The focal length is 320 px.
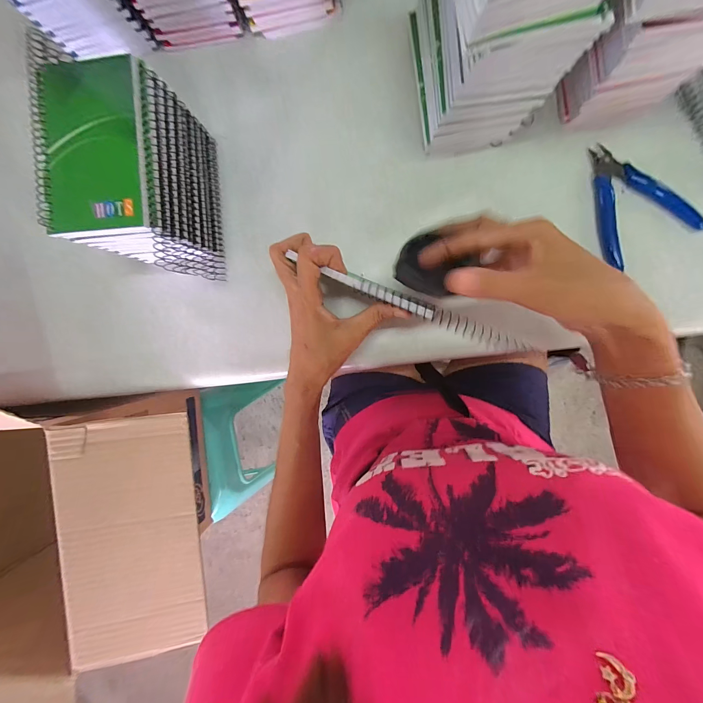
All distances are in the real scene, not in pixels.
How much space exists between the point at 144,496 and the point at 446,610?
32.7 cm

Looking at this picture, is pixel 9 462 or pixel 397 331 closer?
pixel 397 331

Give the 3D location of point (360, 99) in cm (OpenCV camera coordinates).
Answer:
(0.9, -26.0, 33.4)

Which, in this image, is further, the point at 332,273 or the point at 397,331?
the point at 397,331

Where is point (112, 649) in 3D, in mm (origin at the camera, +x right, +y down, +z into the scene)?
(-254, 317, 344)

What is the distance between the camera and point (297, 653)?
0.180m

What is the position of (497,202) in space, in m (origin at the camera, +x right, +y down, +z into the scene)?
(0.148, -0.151, 0.328)

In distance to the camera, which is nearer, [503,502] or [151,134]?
[503,502]

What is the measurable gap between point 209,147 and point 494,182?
11.67 inches

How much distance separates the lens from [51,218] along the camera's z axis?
0.250 m

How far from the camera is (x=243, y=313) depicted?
1.152ft

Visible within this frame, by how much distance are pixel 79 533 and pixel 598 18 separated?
0.616 meters

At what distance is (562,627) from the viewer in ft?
0.486

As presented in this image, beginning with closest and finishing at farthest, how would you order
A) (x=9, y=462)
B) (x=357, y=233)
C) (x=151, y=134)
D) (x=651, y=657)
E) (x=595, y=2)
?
(x=651, y=657), (x=595, y=2), (x=151, y=134), (x=357, y=233), (x=9, y=462)

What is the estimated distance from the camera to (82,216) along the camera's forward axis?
0.872 ft

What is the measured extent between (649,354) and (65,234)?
0.448 metres

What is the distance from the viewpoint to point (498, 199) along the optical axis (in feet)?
1.078

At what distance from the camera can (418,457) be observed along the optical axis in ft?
0.896

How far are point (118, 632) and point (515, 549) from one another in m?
0.422

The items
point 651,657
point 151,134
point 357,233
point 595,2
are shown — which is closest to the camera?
point 651,657

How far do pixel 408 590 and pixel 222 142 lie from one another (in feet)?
1.405

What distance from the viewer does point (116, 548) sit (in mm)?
347

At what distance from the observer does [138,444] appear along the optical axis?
1.144 ft
